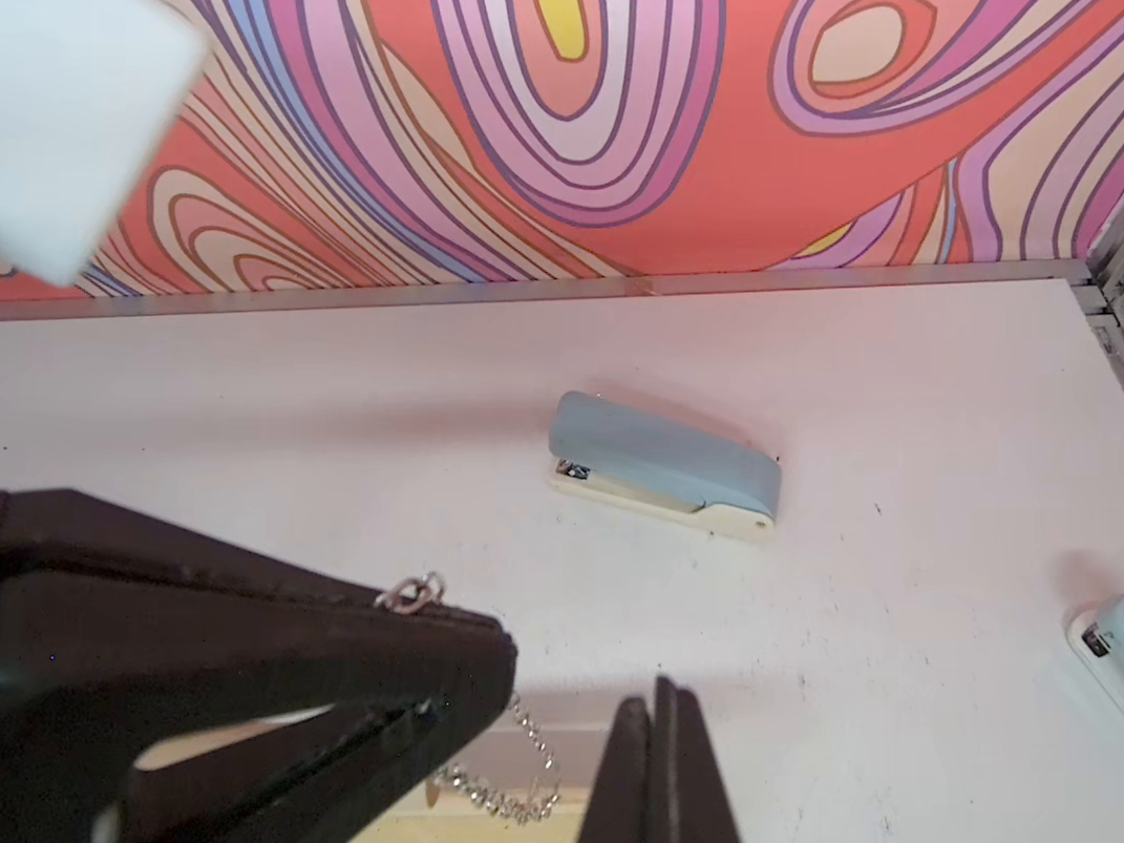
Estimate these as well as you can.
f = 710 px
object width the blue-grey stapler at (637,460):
0.062 m.
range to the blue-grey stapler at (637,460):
0.427 m.
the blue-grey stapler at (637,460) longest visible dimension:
0.143 m.
